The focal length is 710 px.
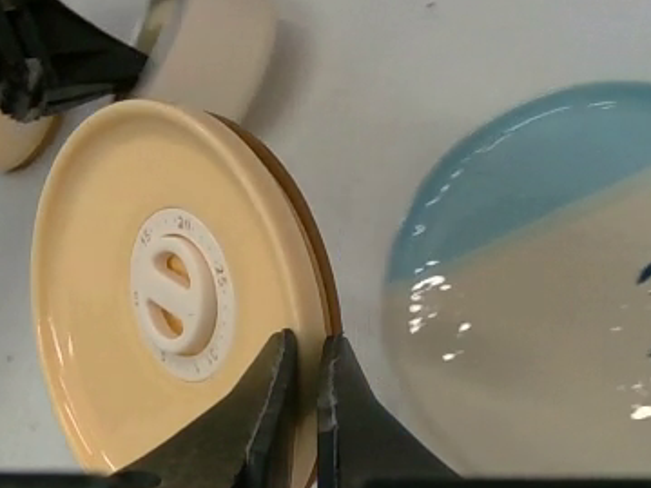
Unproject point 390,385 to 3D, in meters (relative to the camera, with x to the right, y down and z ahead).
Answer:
(0.035, 0.076, 0.378)

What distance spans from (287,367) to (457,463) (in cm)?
24.3

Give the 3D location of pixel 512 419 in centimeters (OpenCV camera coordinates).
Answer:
(8.8, 8.3, 33.1)

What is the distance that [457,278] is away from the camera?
1.207ft

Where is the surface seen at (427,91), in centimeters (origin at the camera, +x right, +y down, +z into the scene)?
(6.0, -9.0, 42.3)

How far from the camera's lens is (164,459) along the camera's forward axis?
8.2 cm

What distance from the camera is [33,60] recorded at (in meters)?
0.43

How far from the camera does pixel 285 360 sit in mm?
126

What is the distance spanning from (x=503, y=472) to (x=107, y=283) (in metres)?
0.22

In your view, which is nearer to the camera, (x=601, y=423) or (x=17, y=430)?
(x=601, y=423)

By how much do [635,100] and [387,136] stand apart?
14.2cm

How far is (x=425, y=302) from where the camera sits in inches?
14.73

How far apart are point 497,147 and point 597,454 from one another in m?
0.16

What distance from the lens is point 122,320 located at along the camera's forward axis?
0.19m

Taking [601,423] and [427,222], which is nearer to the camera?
[601,423]

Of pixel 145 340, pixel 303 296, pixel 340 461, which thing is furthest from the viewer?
pixel 145 340

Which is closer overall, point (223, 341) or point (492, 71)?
point (223, 341)

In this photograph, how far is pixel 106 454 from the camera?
0.641 feet

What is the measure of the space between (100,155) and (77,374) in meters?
0.07

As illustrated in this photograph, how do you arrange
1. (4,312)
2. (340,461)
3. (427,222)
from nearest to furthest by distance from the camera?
1. (340,461)
2. (427,222)
3. (4,312)

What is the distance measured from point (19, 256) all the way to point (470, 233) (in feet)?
1.30

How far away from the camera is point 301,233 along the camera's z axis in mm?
147

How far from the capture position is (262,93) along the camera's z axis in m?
0.50
